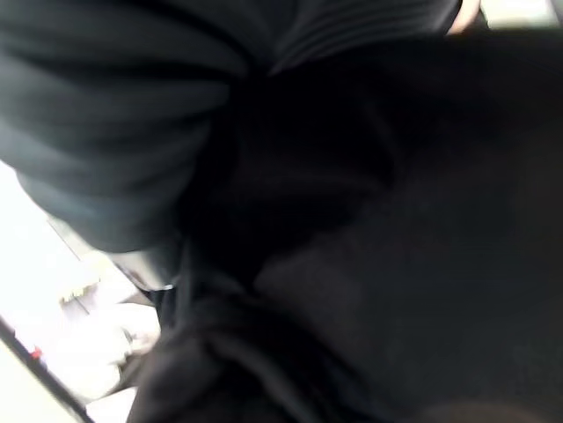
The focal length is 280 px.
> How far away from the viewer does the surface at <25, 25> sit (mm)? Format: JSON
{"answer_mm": 90}
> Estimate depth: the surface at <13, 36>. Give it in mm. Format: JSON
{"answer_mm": 92}
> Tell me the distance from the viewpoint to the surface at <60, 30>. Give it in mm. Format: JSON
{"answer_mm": 93}
